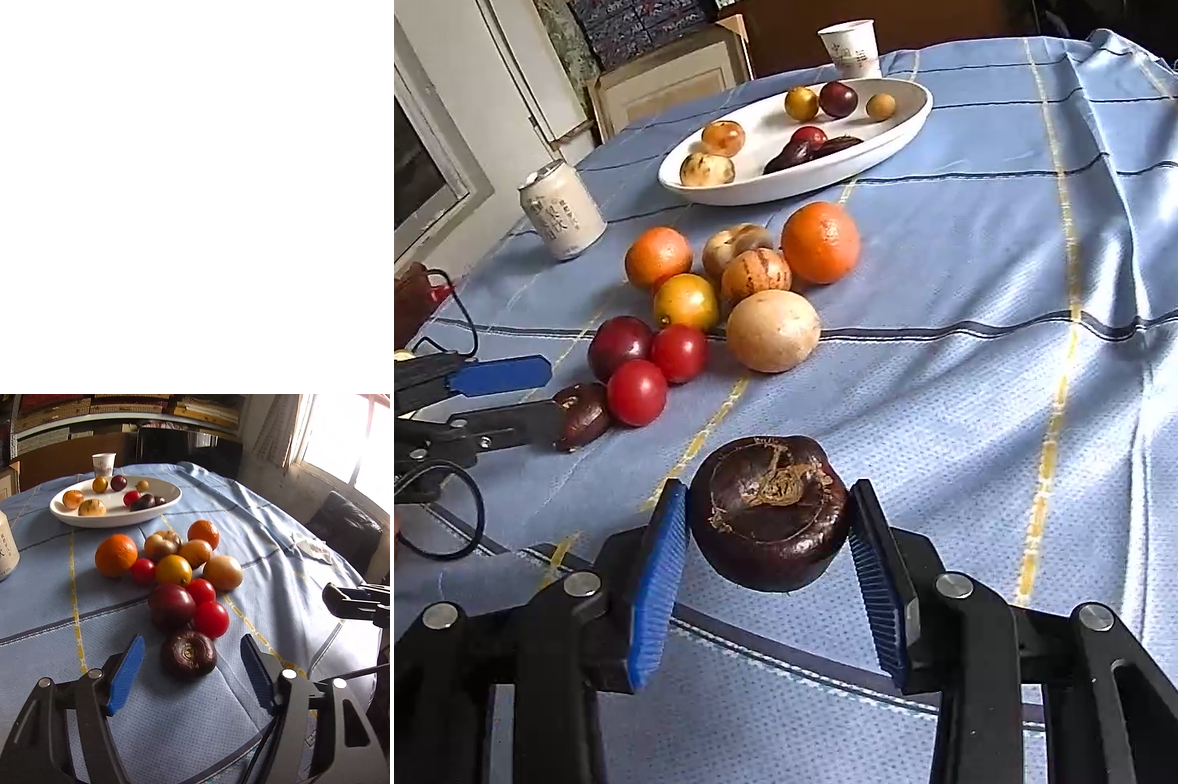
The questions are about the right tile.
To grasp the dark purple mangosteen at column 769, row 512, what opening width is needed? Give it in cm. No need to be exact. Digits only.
4
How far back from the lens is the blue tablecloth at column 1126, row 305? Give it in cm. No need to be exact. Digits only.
18
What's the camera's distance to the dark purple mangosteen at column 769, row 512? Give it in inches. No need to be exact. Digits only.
4
